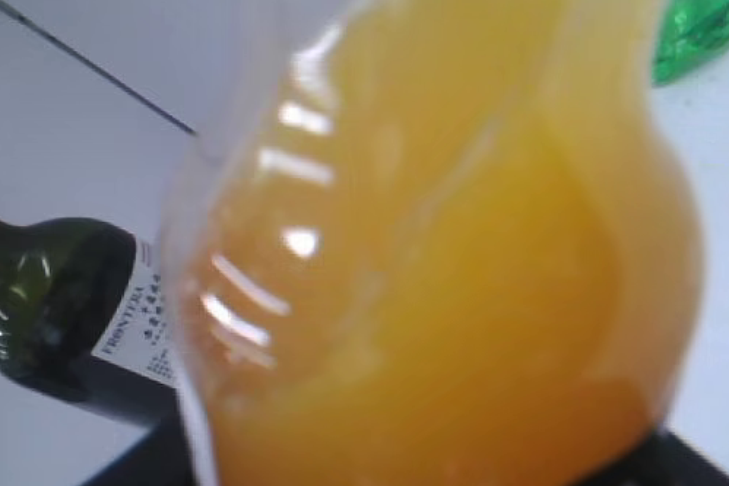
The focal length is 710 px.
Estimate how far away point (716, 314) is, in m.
0.230
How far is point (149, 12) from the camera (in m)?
0.359
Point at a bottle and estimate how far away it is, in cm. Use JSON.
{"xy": [59, 295], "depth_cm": 22.3}
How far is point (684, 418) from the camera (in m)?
0.219
